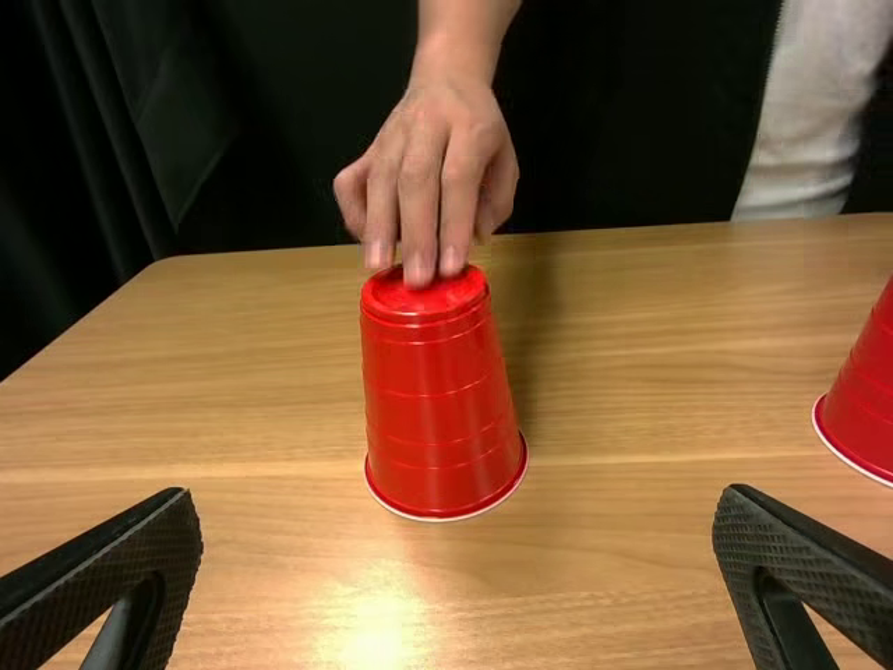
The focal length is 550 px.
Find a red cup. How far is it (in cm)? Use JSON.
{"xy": [448, 450], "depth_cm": 26.9}
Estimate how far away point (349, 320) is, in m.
0.474
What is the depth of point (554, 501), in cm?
28.6
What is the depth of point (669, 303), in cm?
45.1
